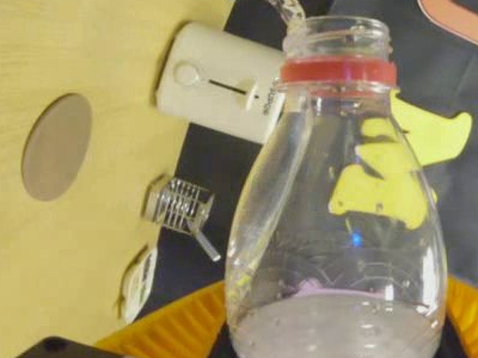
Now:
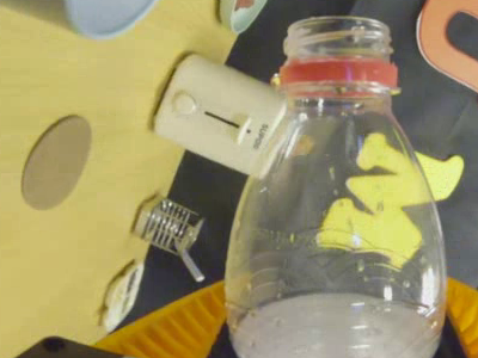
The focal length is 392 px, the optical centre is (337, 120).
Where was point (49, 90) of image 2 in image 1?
[44, 67]
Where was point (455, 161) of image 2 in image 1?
[463, 118]
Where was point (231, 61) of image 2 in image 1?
[230, 27]
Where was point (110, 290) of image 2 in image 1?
[126, 279]
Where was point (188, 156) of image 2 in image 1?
[193, 130]
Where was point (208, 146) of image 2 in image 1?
[214, 116]
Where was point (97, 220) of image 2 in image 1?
[107, 204]
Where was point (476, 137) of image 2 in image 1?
out of view
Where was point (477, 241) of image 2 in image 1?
out of view
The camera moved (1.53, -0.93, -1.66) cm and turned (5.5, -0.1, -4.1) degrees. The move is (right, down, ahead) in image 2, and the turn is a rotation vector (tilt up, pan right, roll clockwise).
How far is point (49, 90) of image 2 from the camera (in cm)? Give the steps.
In image 1: (44, 67)
Lens distortion: too large to triangulate
Depth: about 22.8 cm
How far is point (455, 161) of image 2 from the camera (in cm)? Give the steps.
In image 1: (463, 118)
Lens distortion: too large to triangulate
Depth: about 95.6 cm
